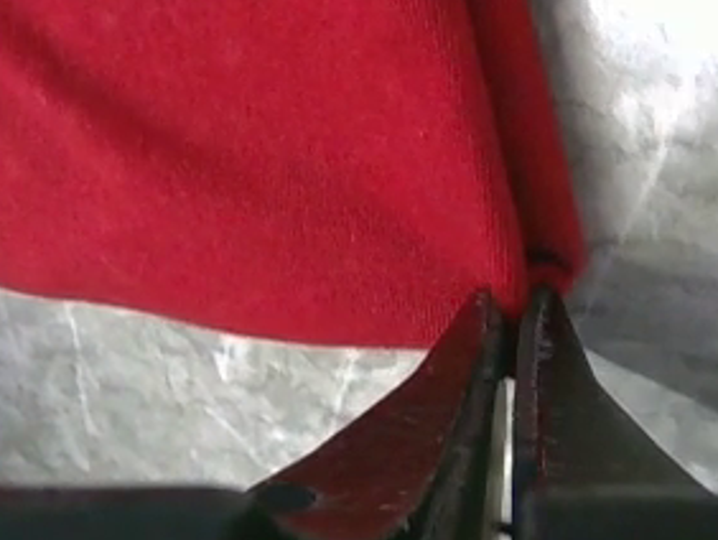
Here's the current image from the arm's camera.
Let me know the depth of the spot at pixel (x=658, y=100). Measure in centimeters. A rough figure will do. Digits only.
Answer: 12
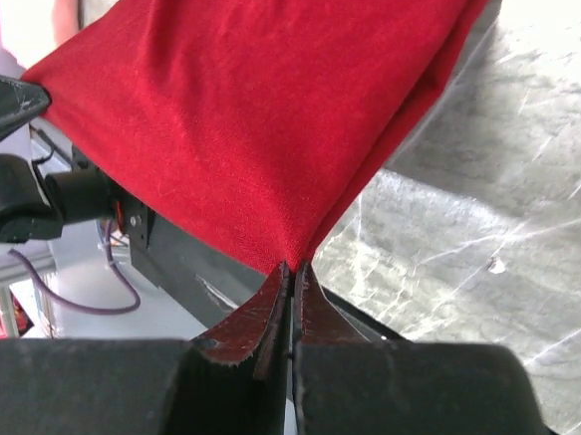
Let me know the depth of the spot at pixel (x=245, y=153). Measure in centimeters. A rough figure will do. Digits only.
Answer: 19
